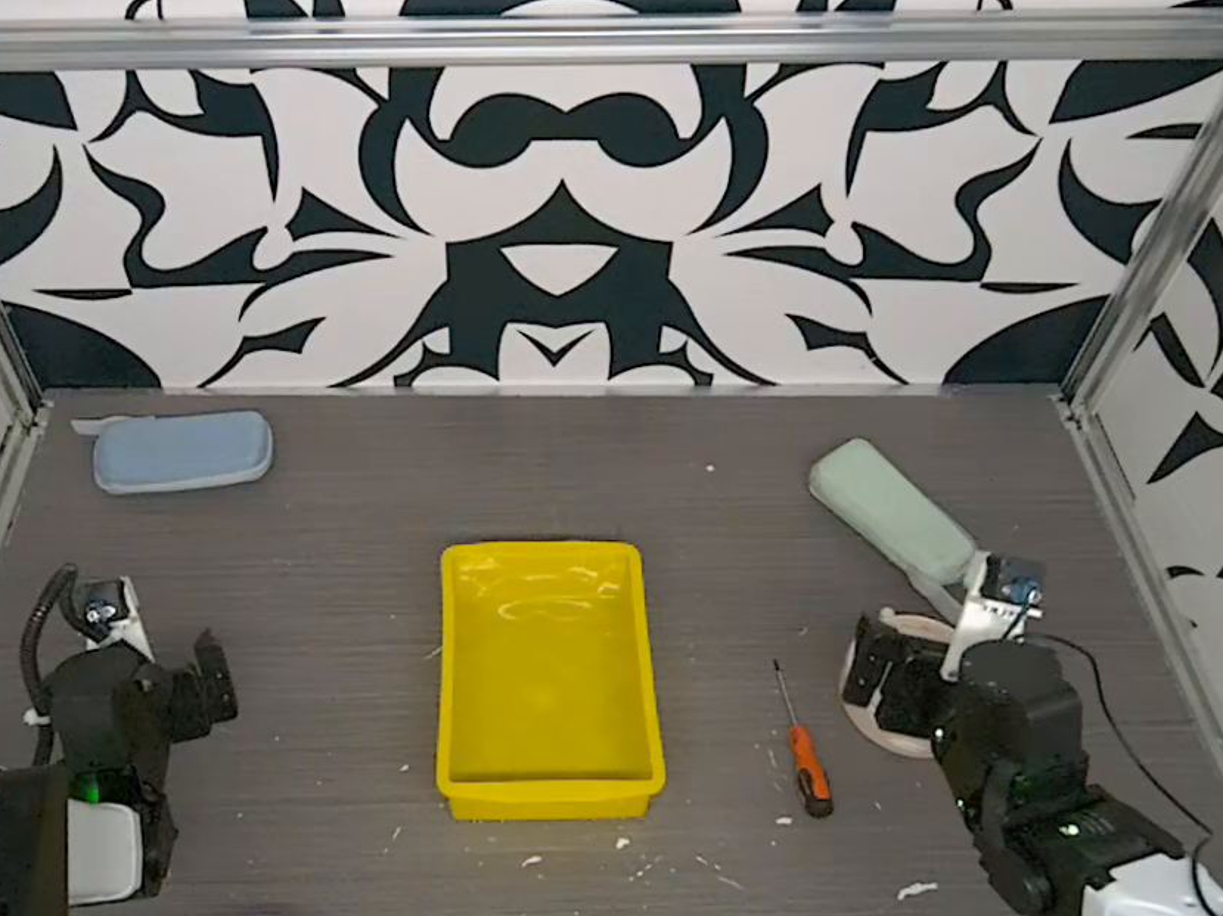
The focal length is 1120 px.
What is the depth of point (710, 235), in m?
1.132
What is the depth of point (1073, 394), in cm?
125.7
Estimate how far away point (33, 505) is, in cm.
119.3
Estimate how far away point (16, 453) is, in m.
1.251
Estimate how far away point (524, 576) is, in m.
1.061
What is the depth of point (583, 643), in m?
1.041
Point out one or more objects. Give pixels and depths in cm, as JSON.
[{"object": "yellow plastic bin", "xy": [548, 704], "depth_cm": 100.4}]
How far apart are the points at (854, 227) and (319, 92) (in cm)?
54.1
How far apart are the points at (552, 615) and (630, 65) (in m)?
0.503
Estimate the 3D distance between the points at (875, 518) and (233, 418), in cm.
66.1
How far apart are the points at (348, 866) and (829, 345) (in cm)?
75.7
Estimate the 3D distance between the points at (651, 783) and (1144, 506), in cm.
69.0
